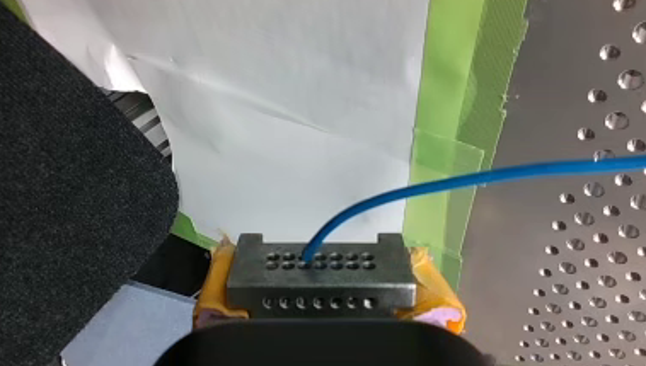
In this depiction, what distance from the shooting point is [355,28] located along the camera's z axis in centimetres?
26.6

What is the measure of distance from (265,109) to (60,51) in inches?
8.89

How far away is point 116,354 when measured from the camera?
0.616 meters

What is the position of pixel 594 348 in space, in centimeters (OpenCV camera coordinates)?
(16.7, 10.2, 32.1)

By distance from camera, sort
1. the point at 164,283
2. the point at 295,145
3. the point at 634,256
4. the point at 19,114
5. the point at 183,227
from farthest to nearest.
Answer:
the point at 164,283 > the point at 183,227 > the point at 19,114 > the point at 295,145 > the point at 634,256

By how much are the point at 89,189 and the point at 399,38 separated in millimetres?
319

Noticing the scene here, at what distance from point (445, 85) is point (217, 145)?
22.6 cm

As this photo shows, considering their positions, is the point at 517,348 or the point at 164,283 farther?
the point at 164,283

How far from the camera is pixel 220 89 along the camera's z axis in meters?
0.376

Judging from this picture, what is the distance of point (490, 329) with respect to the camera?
36.6 cm

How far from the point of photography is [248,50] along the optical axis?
330mm

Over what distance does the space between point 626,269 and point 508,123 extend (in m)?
0.102

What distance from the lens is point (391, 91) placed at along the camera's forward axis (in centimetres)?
27.6

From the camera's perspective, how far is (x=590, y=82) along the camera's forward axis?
8.54 inches

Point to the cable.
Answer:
(476,179)

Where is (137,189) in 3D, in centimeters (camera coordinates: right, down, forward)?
(-17.3, 0.6, 47.5)

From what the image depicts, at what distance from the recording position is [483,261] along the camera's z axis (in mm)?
323

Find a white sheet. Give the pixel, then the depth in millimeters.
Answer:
(271, 77), 331 millimeters

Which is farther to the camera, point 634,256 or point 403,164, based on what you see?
point 403,164
